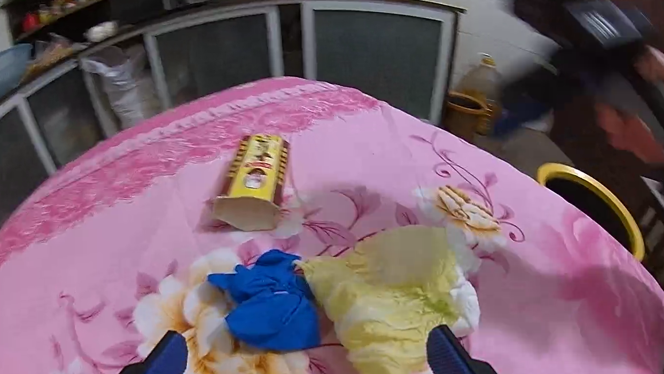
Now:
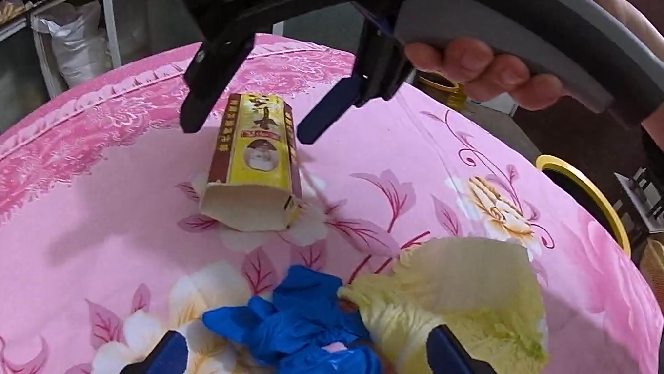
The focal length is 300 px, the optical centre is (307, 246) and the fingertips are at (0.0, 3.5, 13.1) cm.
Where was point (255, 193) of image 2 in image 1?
[248, 203]
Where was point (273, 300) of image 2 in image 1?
[252, 267]
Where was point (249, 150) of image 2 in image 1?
[247, 175]
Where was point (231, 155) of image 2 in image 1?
[235, 179]
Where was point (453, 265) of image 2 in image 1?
[393, 251]
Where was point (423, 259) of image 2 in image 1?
[371, 248]
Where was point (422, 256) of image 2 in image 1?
[371, 245]
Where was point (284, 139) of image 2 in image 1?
[275, 167]
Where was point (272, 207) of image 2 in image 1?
[263, 214]
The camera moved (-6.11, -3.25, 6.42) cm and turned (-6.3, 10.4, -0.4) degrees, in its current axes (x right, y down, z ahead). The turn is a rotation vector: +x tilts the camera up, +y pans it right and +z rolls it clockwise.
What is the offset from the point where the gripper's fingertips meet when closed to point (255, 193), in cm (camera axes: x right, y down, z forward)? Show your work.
Same point in image 1: (248, 203)
Lens distortion: small
Corrected for the turn = (248, 203) rotated by (6.3, -10.4, 0.4) degrees = (187, 165)
Shift in x = 187 - 255 = -68 px
Pixels from centre = 187 - 307 = -120 px
Depth = (focal length × move right - pixels from centre × move ahead) / shift = (300 × (-6.11) - (-120) × 6.42) / (-68) = (-1833 - (-770.4)) / (-68) = -1062.6 / (-68) = 15.6 cm
Right of the camera = (x - centre x) × depth / focal length = (255 - 307) × 15.6 / 300 = -2.7 cm
Down from the camera = (y - centre y) × depth / focal length = (193 - 246) × 15.6 / 300 = -2.8 cm
From the fingertips = (right, down, depth) - fingertips = (-2.7, -2.8, 15.6) - (0.0, 3.5, 13.1) = (-2.7, -6.3, 2.5) cm
Between the fingers? no
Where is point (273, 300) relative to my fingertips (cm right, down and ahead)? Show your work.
Same point in image 1: (252, 267)
Lens distortion: small
Corrected for the turn = (252, 267) rotated by (6.3, -10.4, 0.4) degrees = (193, 234)
Shift in x = 193 - 273 = -80 px
Pixels from centre = 193 - 307 = -114 px
Depth = (focal length × move right - pixels from centre × move ahead) / shift = (300 × (-6.11) - (-114) × 6.42) / (-80) = (-1833 - (-731.88)) / (-80) = -1101.12 / (-80) = 13.8 cm
Right of the camera = (x - centre x) × depth / focal length = (273 - 307) × 13.8 / 300 = -1.6 cm
Down from the camera = (y - centre y) × depth / focal length = (300 - 246) × 13.8 / 300 = 2.5 cm
From the fingertips = (right, down, depth) - fingertips = (-1.6, 2.5, 13.8) - (0.0, 3.5, 13.1) = (-1.6, -1.0, 0.7) cm
Between the fingers? maybe
